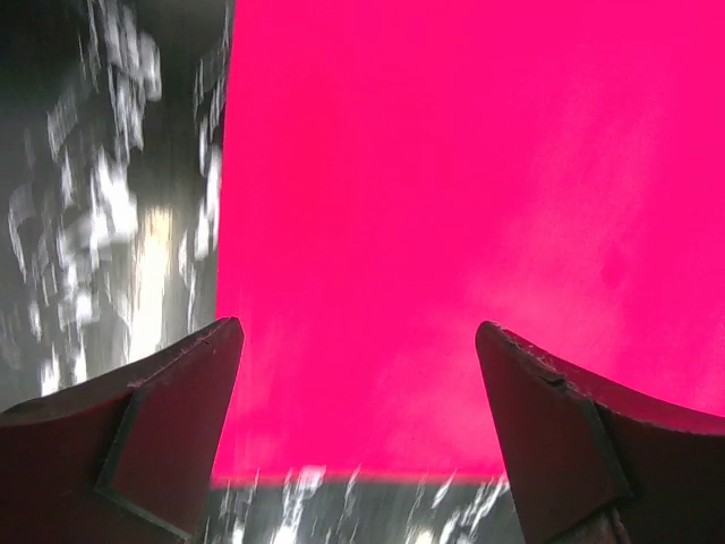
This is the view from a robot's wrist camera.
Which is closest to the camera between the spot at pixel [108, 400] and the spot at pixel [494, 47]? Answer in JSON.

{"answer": "spot at pixel [108, 400]"}

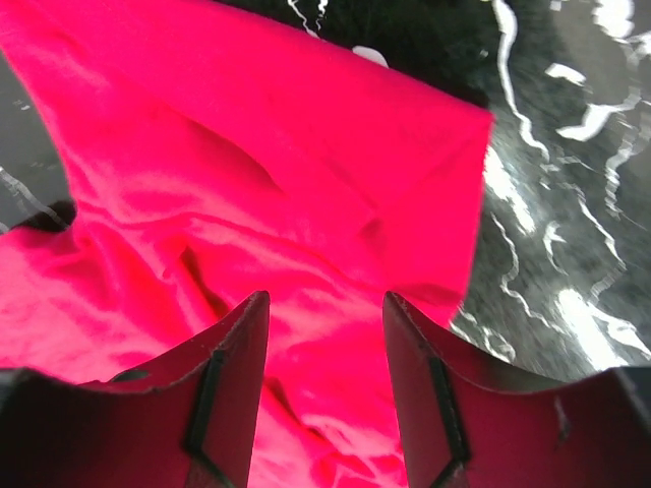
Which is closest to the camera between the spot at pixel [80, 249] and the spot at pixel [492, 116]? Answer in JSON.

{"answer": "spot at pixel [492, 116]"}

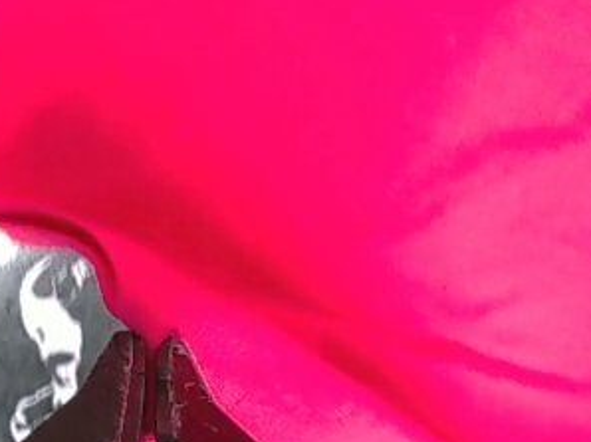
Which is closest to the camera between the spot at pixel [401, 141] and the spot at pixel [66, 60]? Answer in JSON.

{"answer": "spot at pixel [66, 60]"}

